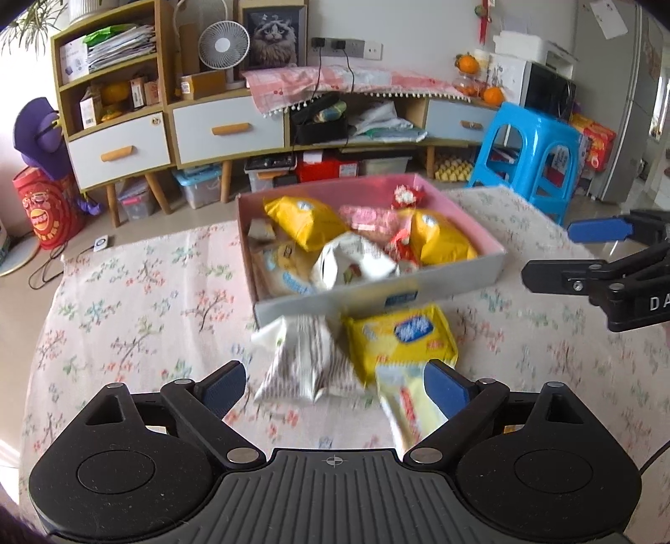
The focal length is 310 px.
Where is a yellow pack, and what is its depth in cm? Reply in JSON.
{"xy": [310, 221], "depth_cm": 30.2}
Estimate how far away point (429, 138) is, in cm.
111.6
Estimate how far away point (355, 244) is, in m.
0.27
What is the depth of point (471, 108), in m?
1.05
